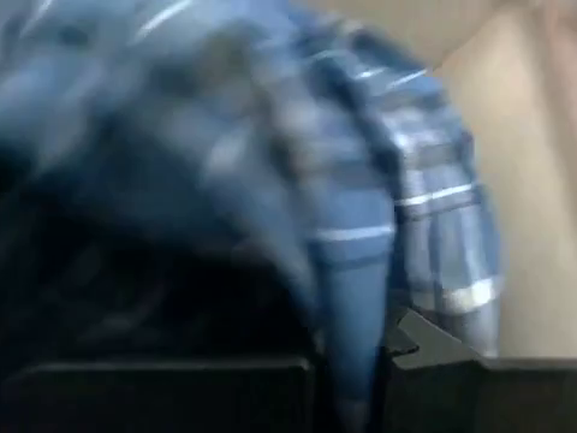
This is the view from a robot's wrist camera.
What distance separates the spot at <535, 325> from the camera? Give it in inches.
6.0 in

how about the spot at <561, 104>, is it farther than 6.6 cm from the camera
yes

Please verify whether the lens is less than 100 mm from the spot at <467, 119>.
no

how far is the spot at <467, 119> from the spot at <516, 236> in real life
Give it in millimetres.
72 mm

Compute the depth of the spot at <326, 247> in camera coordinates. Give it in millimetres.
69 mm

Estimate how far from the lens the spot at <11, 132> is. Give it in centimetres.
7.0 cm

